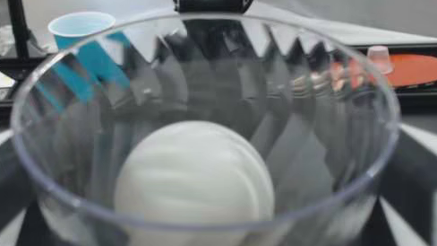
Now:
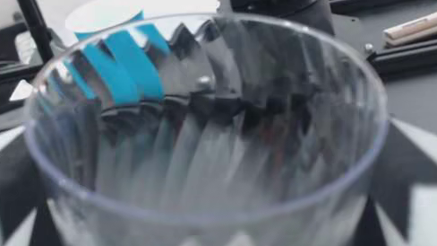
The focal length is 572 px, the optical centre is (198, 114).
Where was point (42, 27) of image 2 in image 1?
[23, 27]
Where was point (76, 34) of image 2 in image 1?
[56, 37]
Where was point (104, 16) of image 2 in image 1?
[79, 26]
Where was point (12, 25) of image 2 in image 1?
out of view
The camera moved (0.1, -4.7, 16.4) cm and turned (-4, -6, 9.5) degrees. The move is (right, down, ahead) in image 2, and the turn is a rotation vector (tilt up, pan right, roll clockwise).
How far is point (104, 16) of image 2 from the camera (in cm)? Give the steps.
Same point in image 1: (79, 26)
Lens distortion: small
Corrected for the turn = (79, 26) rotated by (4, 6, -9.5) degrees = (123, 3)
Disparity in x = 123 − 104 = 19 px
Pixels from centre = 123 − 198 = -75 px
Depth = (focal length × move right − pixels from centre × move ahead) / disparity = (572 × 0.1 − (-75) × 16.4) / 19 = (57.2 − (-1230)) / 19 = 1287.2 / 19 = 67.7 cm
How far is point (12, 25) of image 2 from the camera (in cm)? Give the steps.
Same point in image 1: out of view, so can't triangulate
Estimated depth ≈ 222.8 cm
